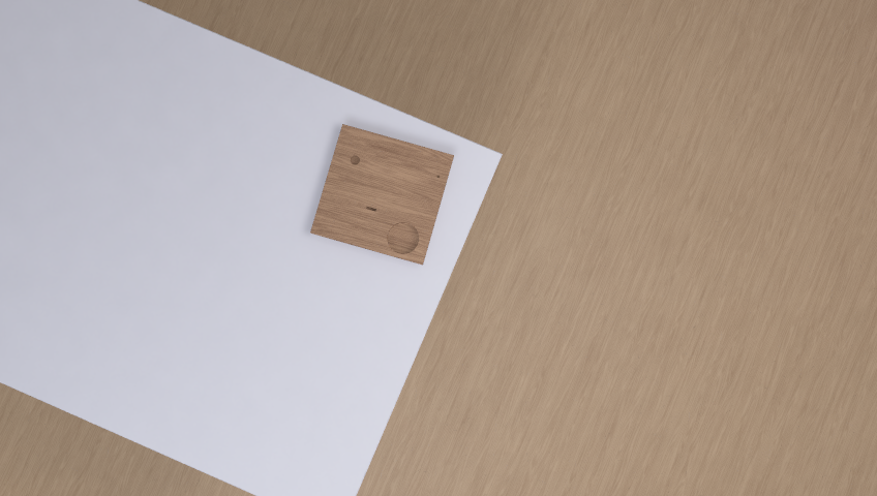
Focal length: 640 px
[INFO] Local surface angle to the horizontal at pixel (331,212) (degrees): 0
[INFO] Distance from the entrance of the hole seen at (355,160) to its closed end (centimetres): 0.9
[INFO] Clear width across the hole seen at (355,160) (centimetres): 1.6
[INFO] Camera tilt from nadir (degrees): 4
